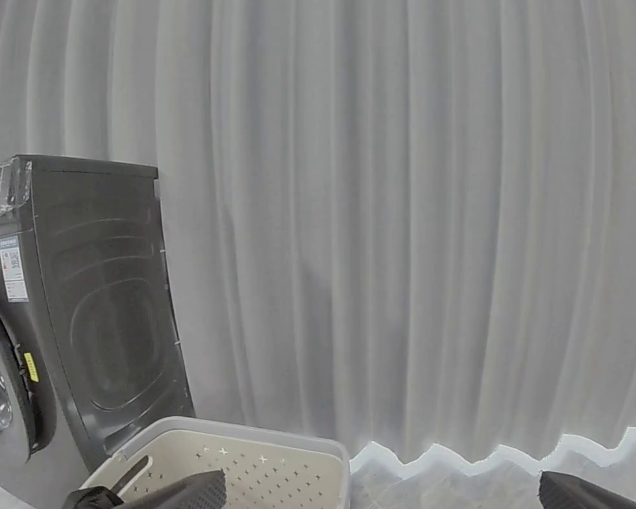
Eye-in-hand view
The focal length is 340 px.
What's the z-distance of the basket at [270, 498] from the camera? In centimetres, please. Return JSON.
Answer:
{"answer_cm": 53.7}
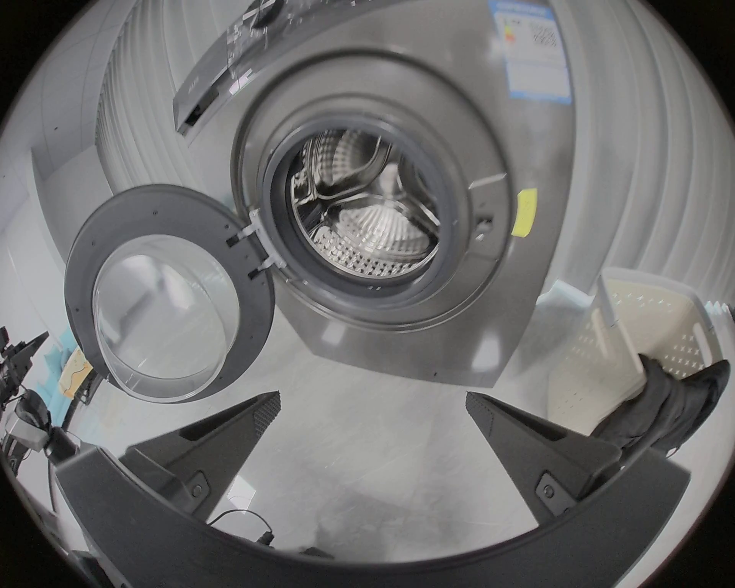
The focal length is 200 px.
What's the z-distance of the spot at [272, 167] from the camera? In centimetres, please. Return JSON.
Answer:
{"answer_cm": 25.5}
